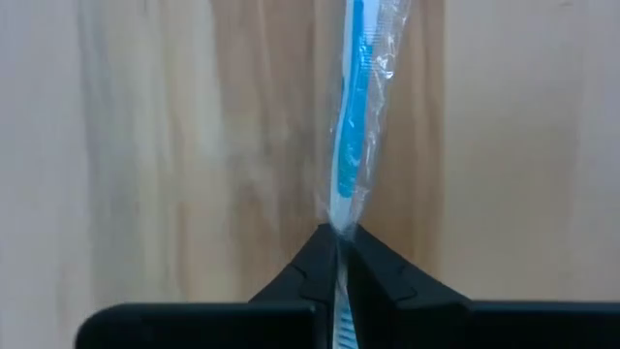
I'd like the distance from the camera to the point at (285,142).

Close to 0.111 metres.

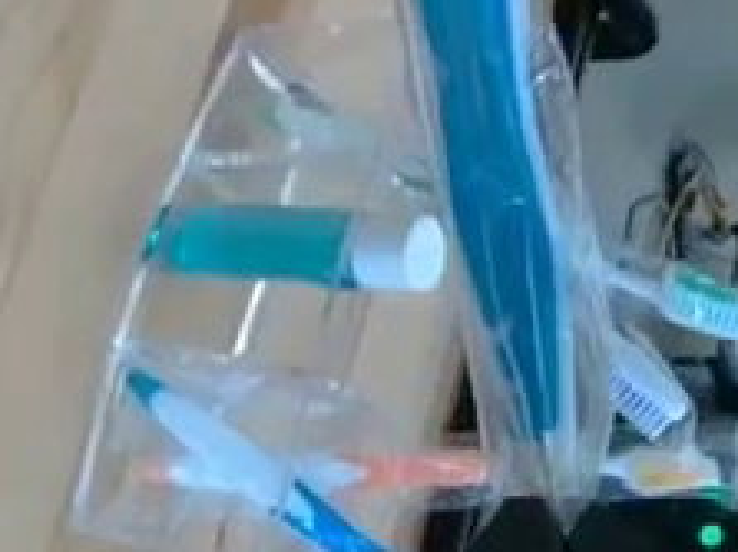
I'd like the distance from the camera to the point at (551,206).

Close to 0.095 metres.

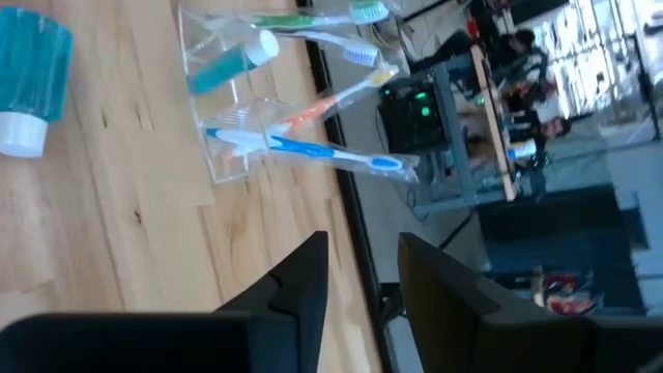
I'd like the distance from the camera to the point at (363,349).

Close to 0.479 metres.

